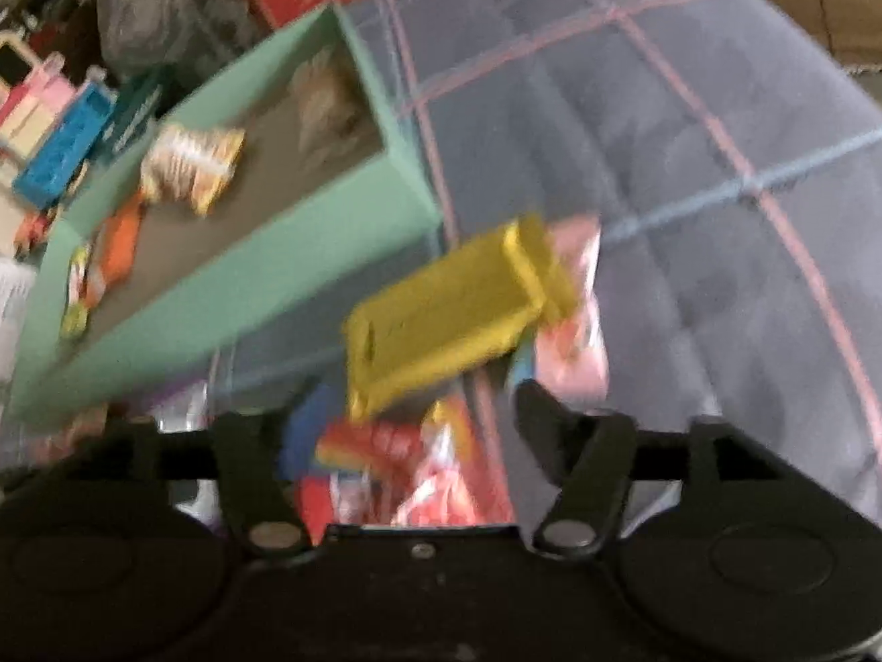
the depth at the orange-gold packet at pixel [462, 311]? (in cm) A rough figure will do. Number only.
20

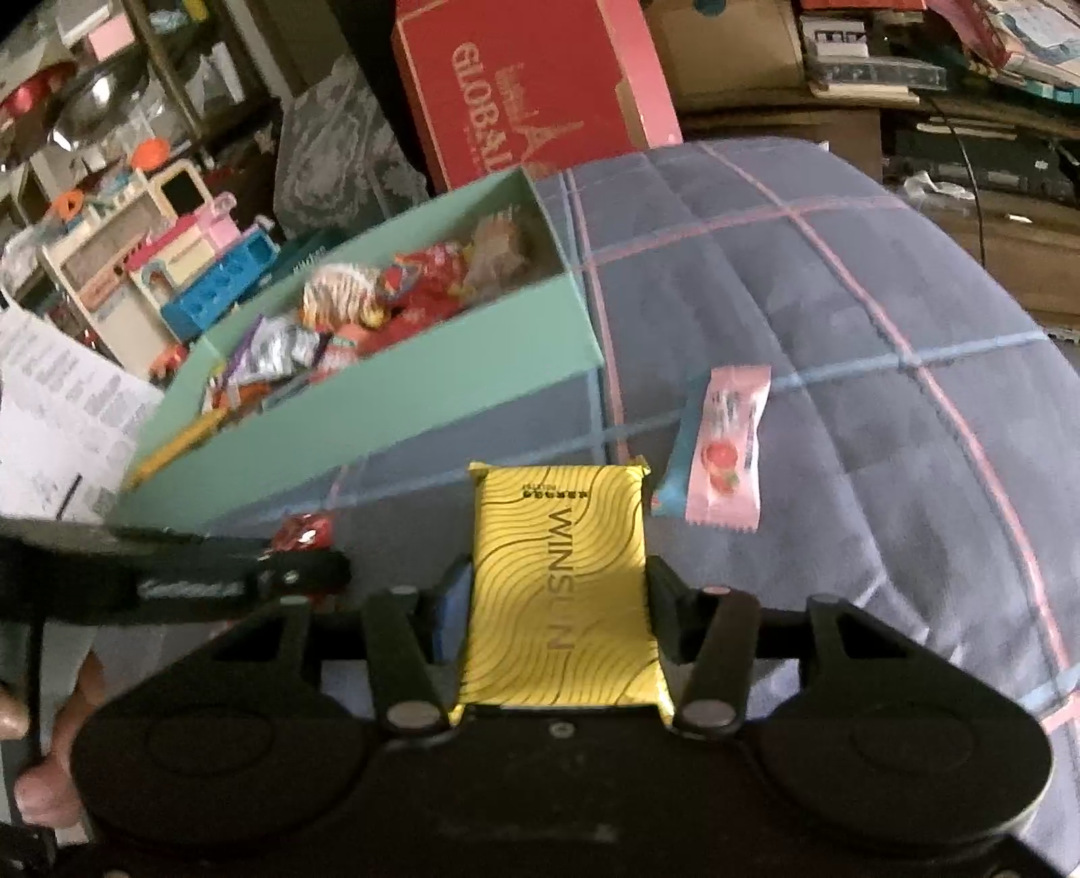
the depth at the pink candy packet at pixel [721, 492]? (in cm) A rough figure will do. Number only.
18

